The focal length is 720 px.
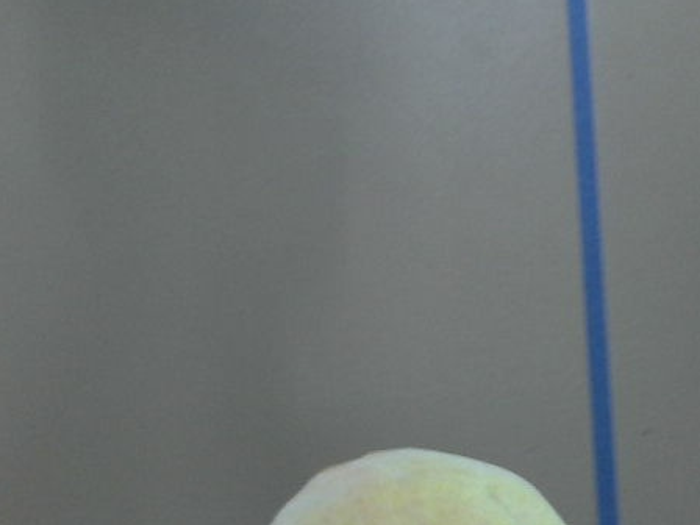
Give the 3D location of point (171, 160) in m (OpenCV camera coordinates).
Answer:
(-0.091, -0.052, 0.367)

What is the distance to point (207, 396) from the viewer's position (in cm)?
35.9

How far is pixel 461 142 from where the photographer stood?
0.36m

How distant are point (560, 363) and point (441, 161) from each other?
0.12 meters

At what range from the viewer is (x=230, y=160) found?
366mm

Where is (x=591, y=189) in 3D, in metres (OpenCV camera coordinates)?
(0.122, -0.037, 0.360)

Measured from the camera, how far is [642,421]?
353 mm

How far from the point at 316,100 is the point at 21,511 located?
248mm

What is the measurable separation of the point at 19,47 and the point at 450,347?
0.889 feet

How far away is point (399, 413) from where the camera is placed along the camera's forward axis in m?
0.36

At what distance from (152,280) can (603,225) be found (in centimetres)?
22.8

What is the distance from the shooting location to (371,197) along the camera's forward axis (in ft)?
1.19

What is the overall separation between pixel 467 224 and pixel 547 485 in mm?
131

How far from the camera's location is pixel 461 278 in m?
0.36

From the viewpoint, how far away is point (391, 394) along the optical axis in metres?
0.36

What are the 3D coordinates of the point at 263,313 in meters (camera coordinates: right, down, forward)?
(-0.043, 0.025, 0.361)

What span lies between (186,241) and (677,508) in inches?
10.68

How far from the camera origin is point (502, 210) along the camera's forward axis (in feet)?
1.18
